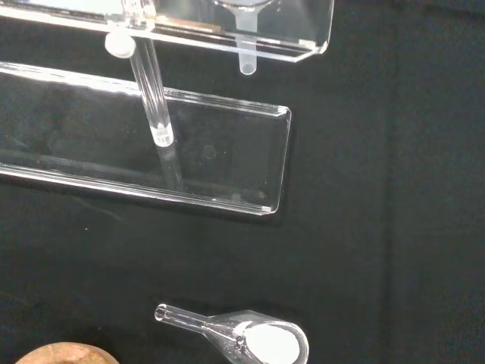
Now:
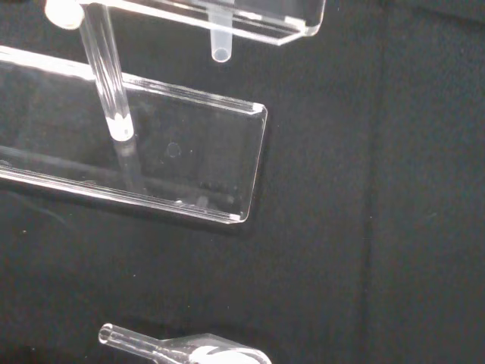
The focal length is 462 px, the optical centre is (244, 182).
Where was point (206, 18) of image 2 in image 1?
[235, 45]
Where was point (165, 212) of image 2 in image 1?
[205, 207]
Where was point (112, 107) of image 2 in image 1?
[156, 118]
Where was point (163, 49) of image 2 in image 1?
[195, 63]
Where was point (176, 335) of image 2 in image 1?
[220, 312]
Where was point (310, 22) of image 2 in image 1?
[319, 43]
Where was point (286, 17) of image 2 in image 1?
[300, 40]
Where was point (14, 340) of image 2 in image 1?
[83, 320]
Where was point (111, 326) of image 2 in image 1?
[165, 306]
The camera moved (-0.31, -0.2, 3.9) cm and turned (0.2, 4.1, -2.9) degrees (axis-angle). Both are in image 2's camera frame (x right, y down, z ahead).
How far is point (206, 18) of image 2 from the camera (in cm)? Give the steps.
Match in image 1: (235, 45)
Lens distortion: small
Corrected for the turn = (235, 45) rotated by (-0.2, -4.1, 2.9) degrees = (209, 45)
Parallax in y = 45 - 18 = 27 px
Pixels from centre = 45 - 182 = -137 px
Depth = (focal length * move down - pixels from centre * move ahead) / parallax = (462 * (-0.2) - (-137) * 3.9) / 27 = (-92.4 - (-534.3)) / 27 = 441.9 / 27 = 16.4 cm
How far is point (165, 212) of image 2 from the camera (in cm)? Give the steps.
Match in image 1: (205, 207)
Lens distortion: small
Corrected for the turn = (205, 207) rotated by (-0.2, -4.1, 2.9) degrees = (170, 206)
Parallax in y = 206 - 212 = -6 px, too small to triangulate
Depth ~ 31.2 cm
